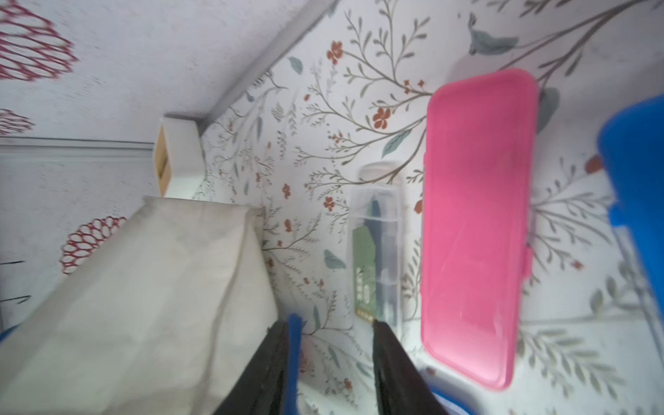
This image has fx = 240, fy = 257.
**Question:** Camera-to-pink case at [478, 229] range, in mm?
**Answer:** 129 mm

**Question:** what depth is the bag at [141, 306] at
Measure in mm.
**Answer:** 213 mm

**Question:** the point at [130, 200] further from lens than the point at [326, 13]
**Answer:** yes

**Question:** Looking at this photo, is the point at [521, 249] or the point at [231, 244] farther from where the picture was taken?
**Answer:** the point at [231, 244]

